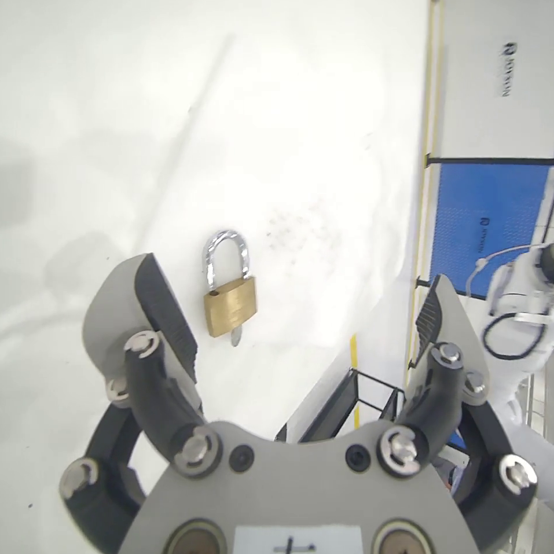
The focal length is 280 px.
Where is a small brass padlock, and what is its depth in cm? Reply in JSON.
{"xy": [228, 304], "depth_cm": 20.9}
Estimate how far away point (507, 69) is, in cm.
223.1
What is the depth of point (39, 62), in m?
0.105
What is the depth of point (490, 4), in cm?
207.5
